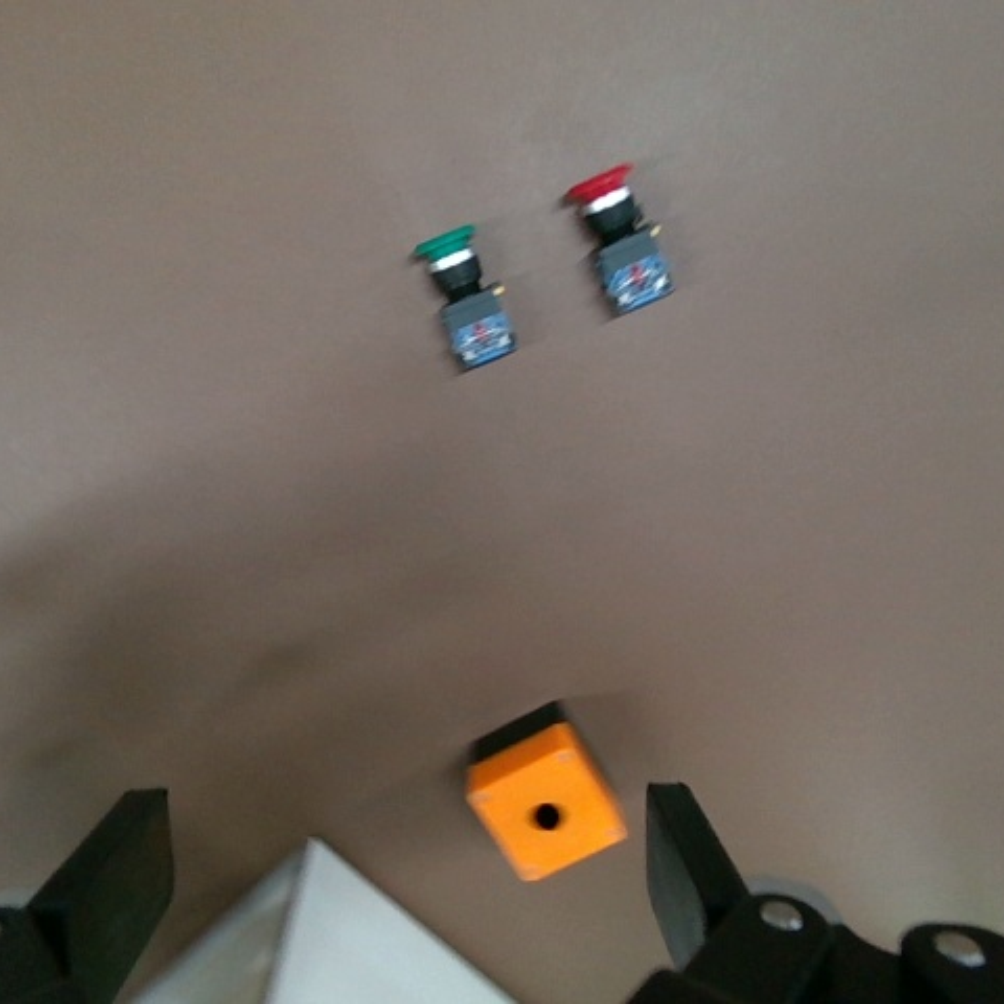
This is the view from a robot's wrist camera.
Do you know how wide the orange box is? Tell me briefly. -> Just about 8.1 centimetres.
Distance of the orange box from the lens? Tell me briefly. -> It's about 52.0 centimetres away.
